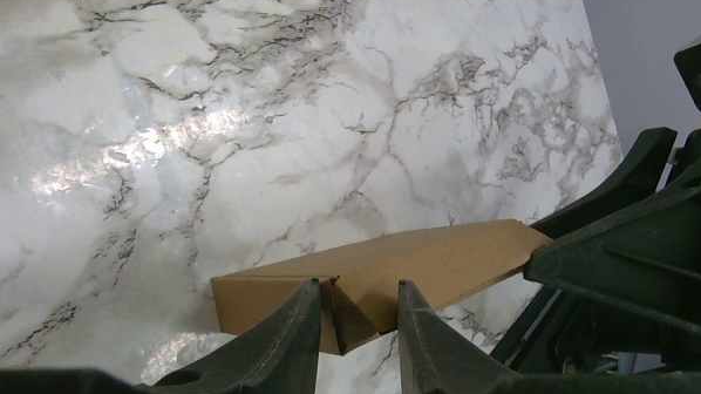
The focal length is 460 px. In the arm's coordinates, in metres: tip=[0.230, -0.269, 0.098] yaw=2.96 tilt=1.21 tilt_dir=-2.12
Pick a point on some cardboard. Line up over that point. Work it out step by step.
Cardboard: pixel (457, 260)
Where the gripper would land: (358, 292)
Offset right in the image ≈ 0.051 m
Offset up in the image ≈ 0.014 m
Image right, in the arm's axes = (cos(yaw), sin(yaw)) = (cos(2.96), sin(2.96)) = (-0.984, 0.181)
Image up, in the arm's axes = (-sin(yaw), cos(yaw)) = (-0.181, -0.984)
Move = offset right · image right + offset up · image up = 0.051 · (-0.984, 0.181) + 0.014 · (-0.181, -0.984) = (-0.053, -0.005) m
Target = tip + move = (0.230, -0.269) + (-0.053, -0.005) = (0.177, -0.274) m
Length of the move = √((-0.053)² + (-0.005)²) = 0.053 m
Lined up before moving (within 0.02 m)? 0.053 ≥ 0.02, so no
